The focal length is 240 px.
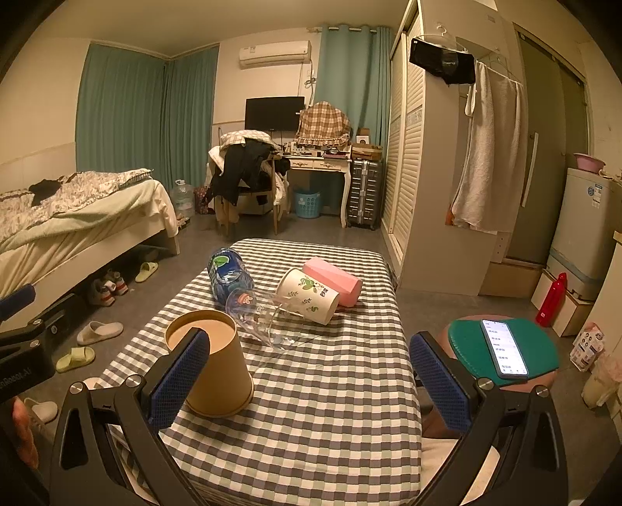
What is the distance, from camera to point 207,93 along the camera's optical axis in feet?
8.04

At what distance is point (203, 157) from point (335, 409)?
3419 mm

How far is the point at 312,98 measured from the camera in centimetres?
228.7

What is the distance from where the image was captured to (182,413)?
0.613 ft

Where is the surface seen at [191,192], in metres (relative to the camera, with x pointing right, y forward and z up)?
(-1.440, 2.538, 0.829)

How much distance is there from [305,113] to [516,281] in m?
2.58

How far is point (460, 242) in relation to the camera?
3.942ft

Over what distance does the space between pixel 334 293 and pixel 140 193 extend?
4.598ft

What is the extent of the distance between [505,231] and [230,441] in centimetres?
162.0

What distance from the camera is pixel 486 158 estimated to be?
0.92 meters

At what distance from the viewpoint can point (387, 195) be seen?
227.9cm

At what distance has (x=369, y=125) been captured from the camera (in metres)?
2.31

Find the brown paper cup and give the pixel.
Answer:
[210,362]

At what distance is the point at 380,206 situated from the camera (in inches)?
96.51

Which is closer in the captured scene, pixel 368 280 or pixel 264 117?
pixel 368 280

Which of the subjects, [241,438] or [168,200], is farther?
[168,200]

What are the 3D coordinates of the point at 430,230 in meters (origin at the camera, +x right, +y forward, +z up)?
(0.665, 1.213, 0.171)

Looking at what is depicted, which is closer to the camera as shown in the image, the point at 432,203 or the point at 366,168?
the point at 432,203
